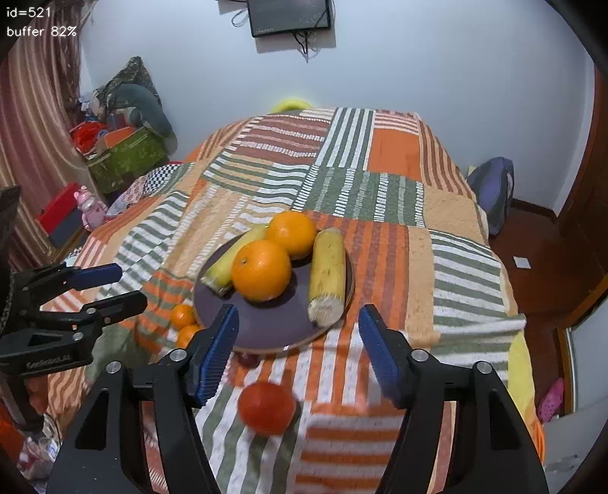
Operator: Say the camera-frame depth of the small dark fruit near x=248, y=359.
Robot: 209 mm
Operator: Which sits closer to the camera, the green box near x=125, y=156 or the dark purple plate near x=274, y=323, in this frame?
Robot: The dark purple plate
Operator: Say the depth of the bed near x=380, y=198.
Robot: 379 mm
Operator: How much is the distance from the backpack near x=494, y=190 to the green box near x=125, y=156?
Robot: 2128 mm
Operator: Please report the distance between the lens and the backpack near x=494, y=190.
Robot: 885 mm
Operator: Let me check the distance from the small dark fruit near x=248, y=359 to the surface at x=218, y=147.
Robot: 438 mm
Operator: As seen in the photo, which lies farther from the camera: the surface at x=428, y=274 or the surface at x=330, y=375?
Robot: The surface at x=428, y=274
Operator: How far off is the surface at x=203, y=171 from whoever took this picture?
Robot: 418 mm
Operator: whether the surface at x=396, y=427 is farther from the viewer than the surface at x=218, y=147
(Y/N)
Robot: N
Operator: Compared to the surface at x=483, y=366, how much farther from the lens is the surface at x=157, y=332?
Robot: 186 mm
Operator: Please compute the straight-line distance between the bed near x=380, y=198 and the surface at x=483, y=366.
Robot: 356 mm
